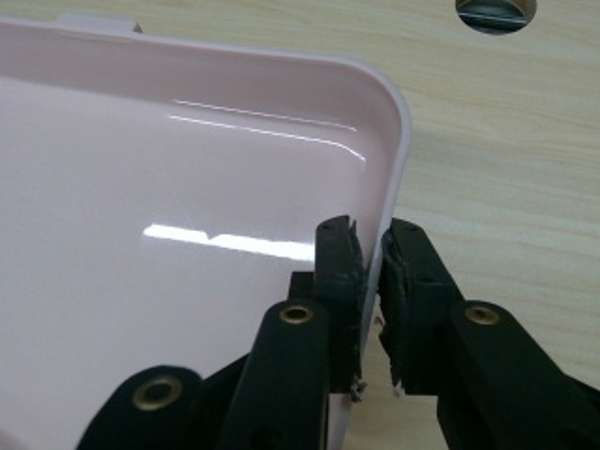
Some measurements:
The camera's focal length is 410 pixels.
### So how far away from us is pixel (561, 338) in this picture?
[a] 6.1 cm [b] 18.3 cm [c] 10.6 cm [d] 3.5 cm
[b] 18.3 cm

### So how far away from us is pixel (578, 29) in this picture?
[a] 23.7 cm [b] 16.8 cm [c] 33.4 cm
[a] 23.7 cm

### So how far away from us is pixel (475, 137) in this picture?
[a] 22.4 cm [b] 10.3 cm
[a] 22.4 cm

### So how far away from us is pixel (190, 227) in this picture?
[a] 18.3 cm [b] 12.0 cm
[a] 18.3 cm

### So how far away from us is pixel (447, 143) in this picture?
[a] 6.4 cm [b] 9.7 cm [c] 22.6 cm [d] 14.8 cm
[c] 22.6 cm

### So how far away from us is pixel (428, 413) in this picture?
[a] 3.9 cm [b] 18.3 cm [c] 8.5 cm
[b] 18.3 cm

